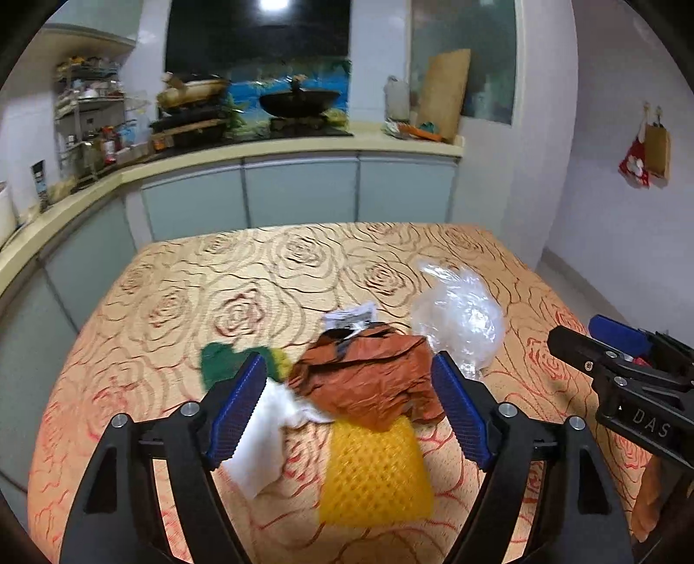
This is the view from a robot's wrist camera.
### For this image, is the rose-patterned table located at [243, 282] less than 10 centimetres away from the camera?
no

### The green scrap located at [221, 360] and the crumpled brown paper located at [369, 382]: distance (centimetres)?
11.1

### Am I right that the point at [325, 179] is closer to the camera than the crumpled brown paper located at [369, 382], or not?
no

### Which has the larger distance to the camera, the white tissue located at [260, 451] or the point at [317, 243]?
point at [317, 243]

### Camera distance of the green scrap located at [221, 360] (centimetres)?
17.9

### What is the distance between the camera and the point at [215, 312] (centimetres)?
26.2

